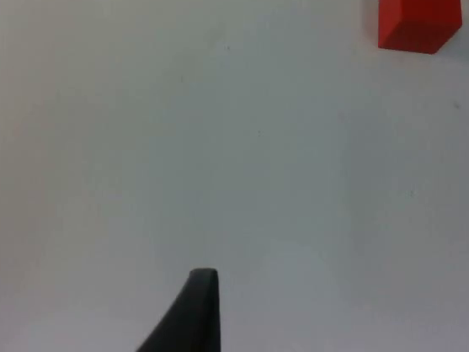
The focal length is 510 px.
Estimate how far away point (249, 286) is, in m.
0.377
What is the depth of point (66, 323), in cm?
35.7
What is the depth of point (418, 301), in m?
0.387
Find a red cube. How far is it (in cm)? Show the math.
Position in the image: (419, 11)
Edge pixels: (378, 6), (462, 15)
Apparent span = √((462 - 378)² + (15 - 6)²) = 84 px
Real span ≈ 7.1 cm
Distance from the camera = focal length × real span / apparent span = 510 × 7.1 / 84 = 43.1 cm
